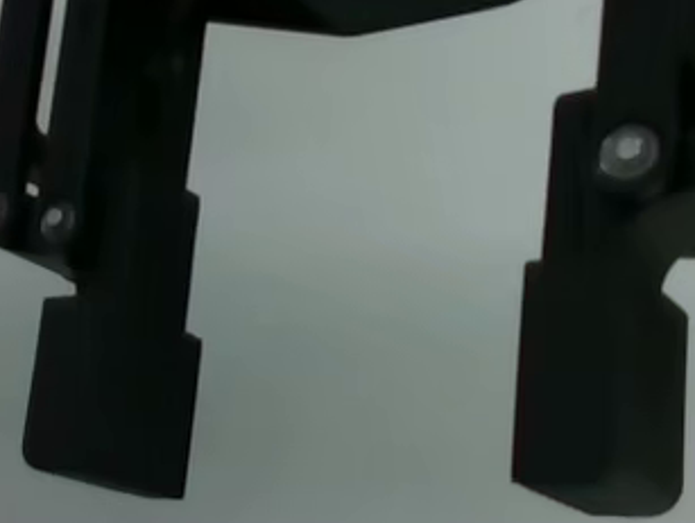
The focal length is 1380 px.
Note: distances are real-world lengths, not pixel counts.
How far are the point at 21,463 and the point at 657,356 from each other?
16.8 centimetres

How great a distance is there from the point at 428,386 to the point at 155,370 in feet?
0.411

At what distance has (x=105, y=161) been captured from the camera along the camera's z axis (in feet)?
0.512

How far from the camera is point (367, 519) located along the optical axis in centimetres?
25.4

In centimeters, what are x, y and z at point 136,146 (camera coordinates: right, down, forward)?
(-2.4, -1.3, 15.8)

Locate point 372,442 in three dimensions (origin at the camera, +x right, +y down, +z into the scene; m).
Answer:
(0.005, 0.035, 0.266)

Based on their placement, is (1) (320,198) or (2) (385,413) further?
(1) (320,198)

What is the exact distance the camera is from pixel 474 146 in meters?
0.321

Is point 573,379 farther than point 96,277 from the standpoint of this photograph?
No

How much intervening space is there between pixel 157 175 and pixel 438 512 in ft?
0.386

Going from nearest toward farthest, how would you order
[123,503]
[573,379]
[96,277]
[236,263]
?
[573,379] → [96,277] → [123,503] → [236,263]

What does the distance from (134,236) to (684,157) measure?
62 millimetres

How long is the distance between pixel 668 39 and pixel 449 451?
154mm

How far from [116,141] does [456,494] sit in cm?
12.5

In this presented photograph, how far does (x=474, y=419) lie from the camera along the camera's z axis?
0.269 meters

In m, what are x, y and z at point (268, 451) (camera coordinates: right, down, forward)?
(-0.015, 0.037, 0.264)

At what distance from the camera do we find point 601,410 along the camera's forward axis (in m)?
0.118

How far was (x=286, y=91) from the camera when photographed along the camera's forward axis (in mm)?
335

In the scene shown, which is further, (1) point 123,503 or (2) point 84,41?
(1) point 123,503

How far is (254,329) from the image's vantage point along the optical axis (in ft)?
0.935

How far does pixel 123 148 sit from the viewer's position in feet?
0.516

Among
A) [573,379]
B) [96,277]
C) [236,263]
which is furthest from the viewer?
[236,263]

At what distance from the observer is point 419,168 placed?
317 millimetres
